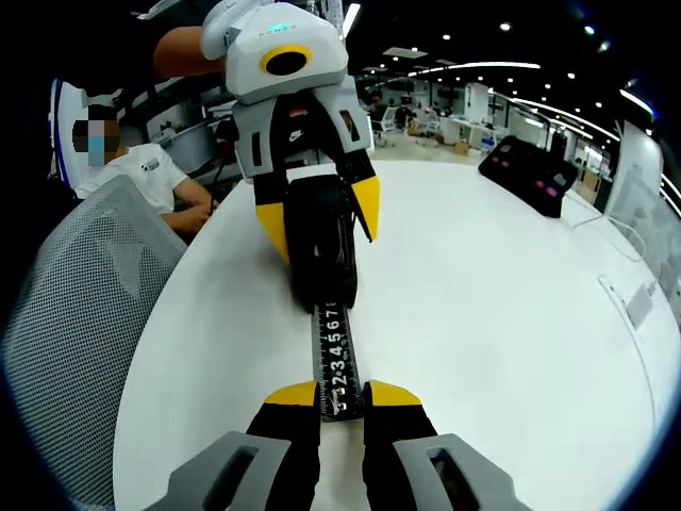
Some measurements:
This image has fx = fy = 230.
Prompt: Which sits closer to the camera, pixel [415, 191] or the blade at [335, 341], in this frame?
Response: the blade at [335, 341]

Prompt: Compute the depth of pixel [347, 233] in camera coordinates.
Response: 15.8 centimeters

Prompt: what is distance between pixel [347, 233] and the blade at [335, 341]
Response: 7.4 centimeters

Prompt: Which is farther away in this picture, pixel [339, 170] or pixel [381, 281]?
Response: pixel [381, 281]

